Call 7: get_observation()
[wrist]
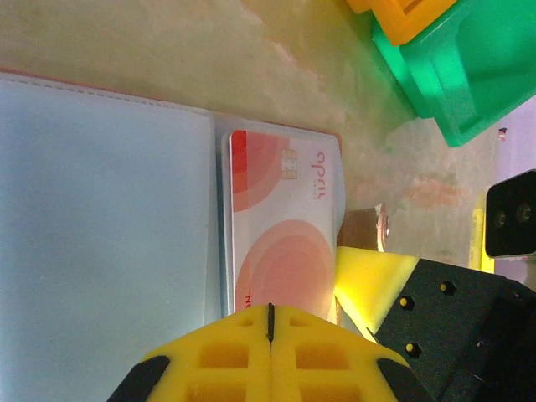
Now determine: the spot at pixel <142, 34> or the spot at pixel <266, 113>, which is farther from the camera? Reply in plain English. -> For the spot at pixel <142, 34> versus the spot at pixel <266, 113>, the deeper object is the spot at pixel <266, 113>.
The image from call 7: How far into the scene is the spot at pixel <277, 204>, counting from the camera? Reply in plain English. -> The spot at pixel <277, 204> is at a depth of 12.3 cm.
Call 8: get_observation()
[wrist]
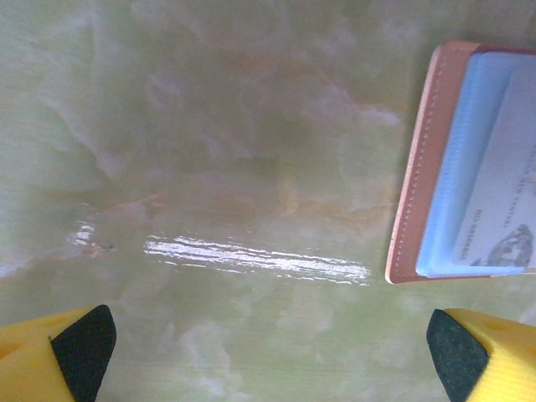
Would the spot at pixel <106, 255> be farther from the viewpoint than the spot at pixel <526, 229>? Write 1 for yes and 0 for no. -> 0
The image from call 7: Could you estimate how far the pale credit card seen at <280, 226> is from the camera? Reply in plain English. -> Relative to the camera, the pale credit card seen at <280, 226> sits at a depth of 12.5 cm.
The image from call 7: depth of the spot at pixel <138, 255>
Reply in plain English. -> The depth of the spot at pixel <138, 255> is 8.9 cm.
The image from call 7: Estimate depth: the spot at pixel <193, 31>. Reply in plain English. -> The estimated depth of the spot at pixel <193, 31> from the camera is 11.1 cm.
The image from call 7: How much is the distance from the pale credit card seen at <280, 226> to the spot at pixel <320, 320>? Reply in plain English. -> Between the pale credit card seen at <280, 226> and the spot at pixel <320, 320>, the distance is 5.0 cm.
